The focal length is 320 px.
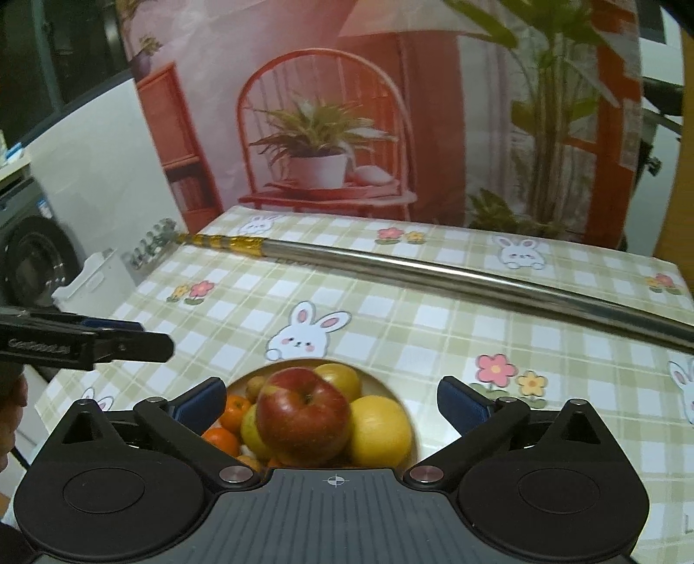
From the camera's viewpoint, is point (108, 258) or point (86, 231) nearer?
point (108, 258)

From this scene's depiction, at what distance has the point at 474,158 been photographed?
560mm

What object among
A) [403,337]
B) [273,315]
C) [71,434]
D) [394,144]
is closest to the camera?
[71,434]

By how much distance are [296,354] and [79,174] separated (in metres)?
1.456

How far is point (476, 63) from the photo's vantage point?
426 mm

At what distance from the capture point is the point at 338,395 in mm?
200

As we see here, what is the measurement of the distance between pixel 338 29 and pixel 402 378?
62.2 centimetres

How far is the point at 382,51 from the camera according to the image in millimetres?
470

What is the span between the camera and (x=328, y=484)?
0.056 meters

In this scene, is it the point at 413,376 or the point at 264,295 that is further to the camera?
the point at 264,295

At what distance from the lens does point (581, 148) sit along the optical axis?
0.434 m

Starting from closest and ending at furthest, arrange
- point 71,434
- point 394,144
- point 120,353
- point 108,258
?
1. point 71,434
2. point 120,353
3. point 394,144
4. point 108,258

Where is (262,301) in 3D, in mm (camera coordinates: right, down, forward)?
(-94, -3, 419)

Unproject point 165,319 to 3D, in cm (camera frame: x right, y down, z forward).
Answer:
(-24.5, 2.2, 42.8)

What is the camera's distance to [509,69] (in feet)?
1.333

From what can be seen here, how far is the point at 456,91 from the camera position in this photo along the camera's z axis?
480 mm

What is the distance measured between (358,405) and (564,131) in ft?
2.012

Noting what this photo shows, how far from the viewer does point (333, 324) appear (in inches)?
14.44

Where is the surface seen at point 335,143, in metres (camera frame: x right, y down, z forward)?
(0.002, -0.350, 0.647)

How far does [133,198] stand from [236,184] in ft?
2.482

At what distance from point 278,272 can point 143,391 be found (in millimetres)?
250

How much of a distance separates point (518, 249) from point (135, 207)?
57.59 inches

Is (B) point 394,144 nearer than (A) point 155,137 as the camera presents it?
Yes
